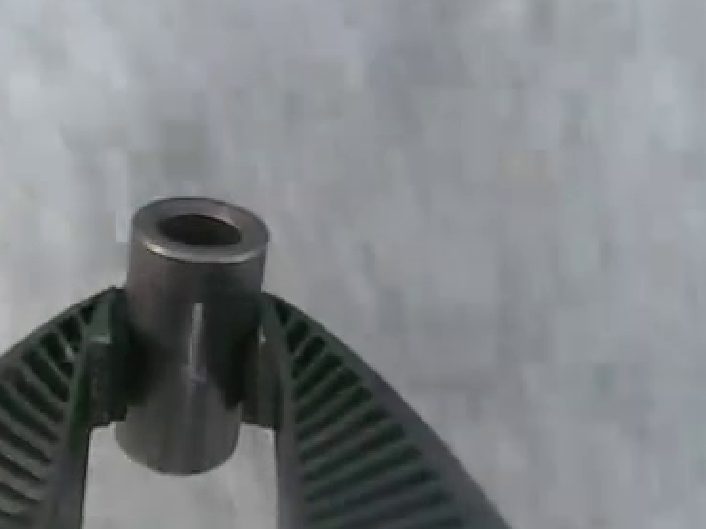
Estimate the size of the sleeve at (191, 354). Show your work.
True size ≈ 3.9 cm
Opposite edges: (185, 475), (200, 199)
Size in the image = √((200 - 185)² + (475 - 199)²) = 276 px
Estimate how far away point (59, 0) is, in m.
0.161
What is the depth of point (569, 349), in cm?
15.7
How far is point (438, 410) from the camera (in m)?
0.155
